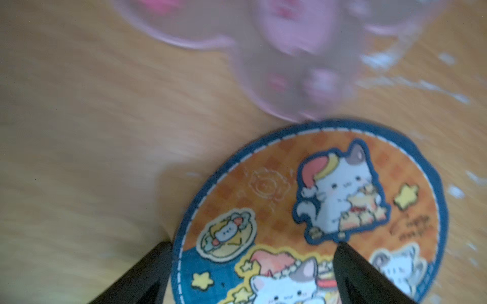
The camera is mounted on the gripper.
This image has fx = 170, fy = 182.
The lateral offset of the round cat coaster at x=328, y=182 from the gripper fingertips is 1.8 in right.
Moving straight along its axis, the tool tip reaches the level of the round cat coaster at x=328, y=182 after 0.6 in.
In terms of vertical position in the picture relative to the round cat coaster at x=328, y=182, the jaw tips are further down.
